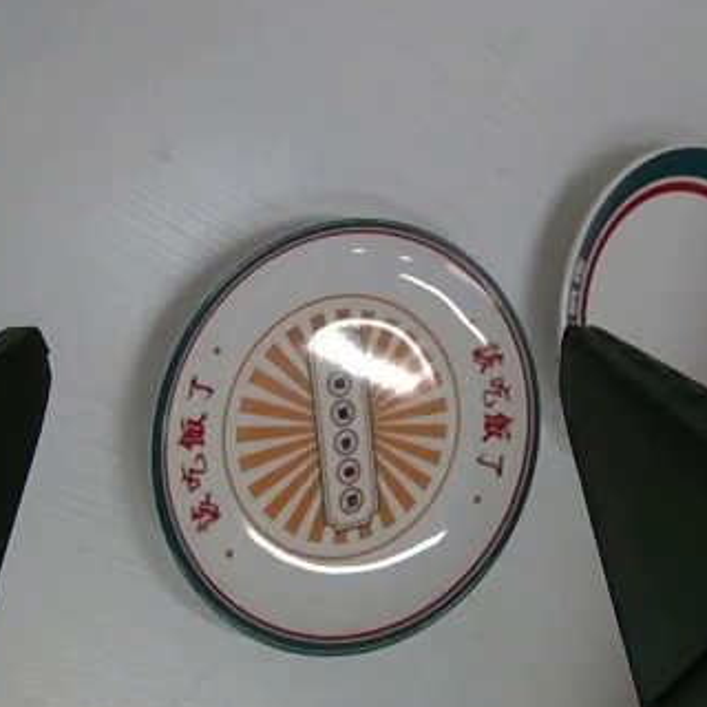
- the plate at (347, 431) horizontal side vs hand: right
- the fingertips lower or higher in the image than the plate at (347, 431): higher
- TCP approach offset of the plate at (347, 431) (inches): 3.5
